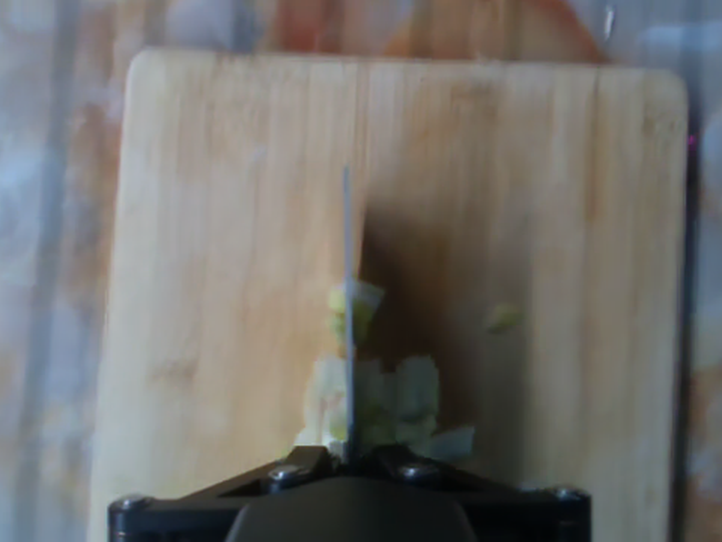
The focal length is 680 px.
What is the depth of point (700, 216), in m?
0.299
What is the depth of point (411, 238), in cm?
28.2
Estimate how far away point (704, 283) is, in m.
0.297
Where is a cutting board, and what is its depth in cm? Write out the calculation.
Pixel: (515, 158)
Opposite edges: (108, 294), (676, 315)
Apparent span = sqrt((676 - 108)^2 + (315 - 294)^2) = 568 px
Real span: about 23.4 cm
Distance from the camera = focal length * real span / apparent span = 680 * 23.4 / 568 = 28.0 cm
